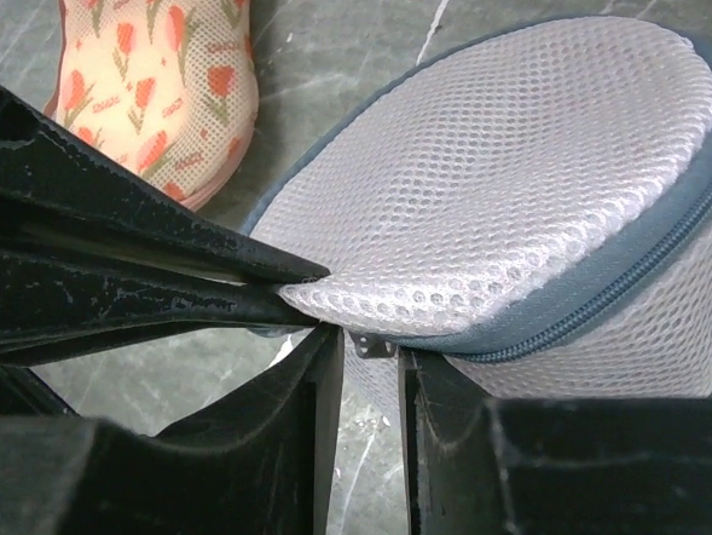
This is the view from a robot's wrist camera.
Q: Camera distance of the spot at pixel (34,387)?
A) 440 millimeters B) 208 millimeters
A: A)
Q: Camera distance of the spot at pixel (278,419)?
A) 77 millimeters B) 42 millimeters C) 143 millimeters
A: A)
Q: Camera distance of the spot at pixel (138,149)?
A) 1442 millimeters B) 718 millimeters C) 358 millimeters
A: C)
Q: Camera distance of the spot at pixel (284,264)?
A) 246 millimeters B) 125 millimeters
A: B)
